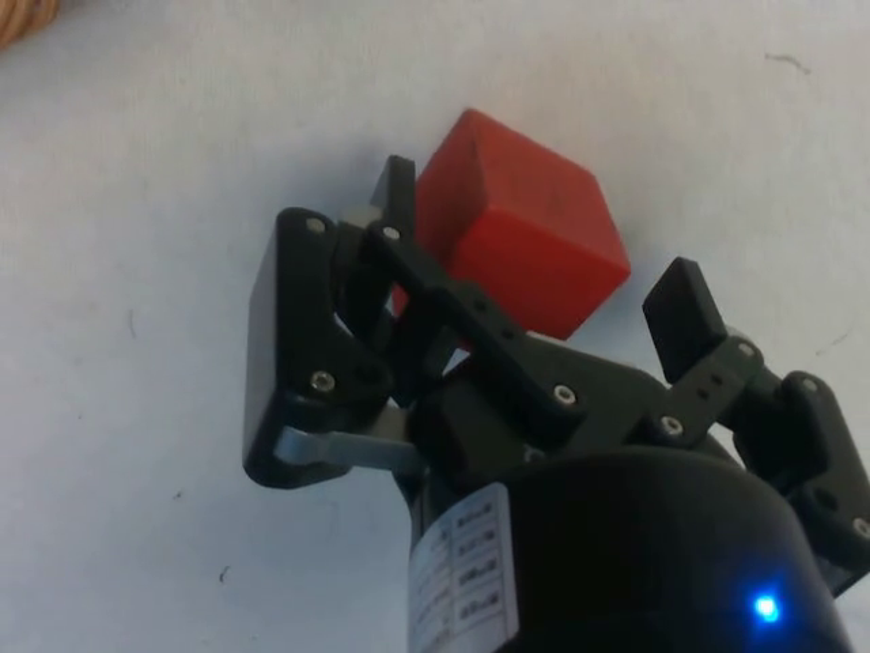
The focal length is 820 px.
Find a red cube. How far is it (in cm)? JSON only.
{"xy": [514, 221], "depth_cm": 21.1}
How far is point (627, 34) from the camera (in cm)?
23.3
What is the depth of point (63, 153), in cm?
24.2
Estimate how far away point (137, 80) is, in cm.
22.9
